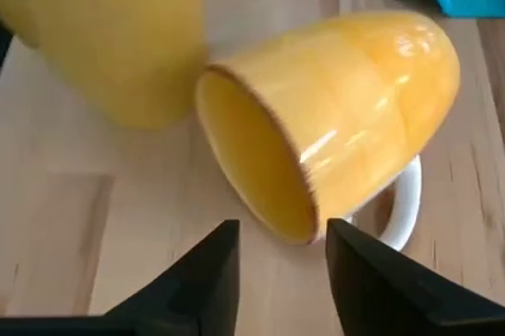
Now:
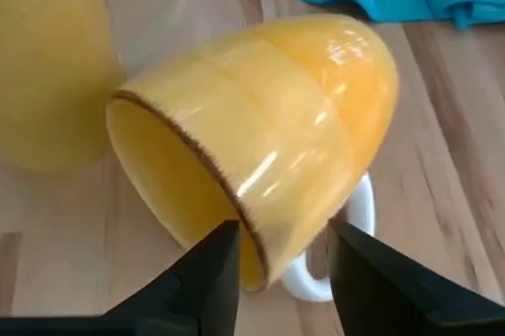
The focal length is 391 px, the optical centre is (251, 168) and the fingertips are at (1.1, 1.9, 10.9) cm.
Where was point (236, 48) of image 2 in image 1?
[315, 37]
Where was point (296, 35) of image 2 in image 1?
[369, 28]
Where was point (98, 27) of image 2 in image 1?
[195, 12]
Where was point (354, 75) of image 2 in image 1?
[418, 68]
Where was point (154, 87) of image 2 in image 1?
[242, 64]
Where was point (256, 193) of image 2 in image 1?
[315, 161]
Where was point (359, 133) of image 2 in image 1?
[414, 121]
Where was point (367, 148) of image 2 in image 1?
[420, 135]
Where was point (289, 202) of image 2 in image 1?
[343, 172]
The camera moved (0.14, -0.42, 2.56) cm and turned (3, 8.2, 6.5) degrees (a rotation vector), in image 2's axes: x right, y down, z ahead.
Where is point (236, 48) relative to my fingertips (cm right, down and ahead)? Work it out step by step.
In image 1: (315, 37)
Lens distortion: small
Corrected for the turn = (315, 37) rotated by (-3, -8.2, -6.5) degrees = (244, 58)
Disparity in y = 58 − 48 = 10 px
Pixels from centre = 58 − 168 = -110 px
Depth = (focal length × move down − pixels from centre × move ahead) / disparity = (391 × (-0.42) − (-110) × 2.56) / 10 = (-164.22 − (-281.6)) / 10 = 117.38 / 10 = 11.7 cm
Right of the camera = (x − centre x) × depth / focal length = (236 − 251) × 11.7 / 391 = -0.4 cm
Down from the camera = (y − centre y) × depth / focal length = (48 − 168) × 11.7 / 391 = -3.6 cm
From the fingertips = (right, down, depth) − fingertips = (-0.4, -3.6, 11.7) − (1.1, 1.9, 10.9) = (-1.5, -5.5, 0.8) cm
Is that point where the fingertips would close? no
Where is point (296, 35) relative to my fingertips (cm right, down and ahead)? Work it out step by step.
In image 1: (369, 28)
Lens distortion: small, but there's too little parallax to triangulate reliably
Depth by eye ≈ 13.4 cm
Right of the camera = (x − centre x) × depth / focal length = (296 − 251) × 13.4 / 391 = 1.5 cm
Down from the camera = (y − centre y) × depth / focal length = (35 − 168) × 13.4 / 391 = -4.6 cm
From the fingertips = (right, down, depth) − fingertips = (1.5, -4.6, 13.4) − (1.1, 1.9, 10.9) = (0.4, -6.5, 2.5) cm
Is that point where the fingertips would close? no
